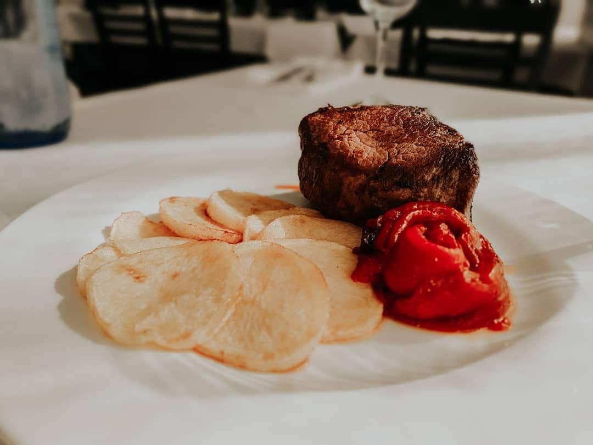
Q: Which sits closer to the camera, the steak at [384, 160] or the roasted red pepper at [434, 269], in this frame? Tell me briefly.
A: The roasted red pepper is in front.
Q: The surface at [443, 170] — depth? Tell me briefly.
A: About 31.7 cm from the camera.
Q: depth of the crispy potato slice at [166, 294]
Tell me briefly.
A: The depth is 26.7 cm.
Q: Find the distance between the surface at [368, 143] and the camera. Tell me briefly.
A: Around 32.7 cm.
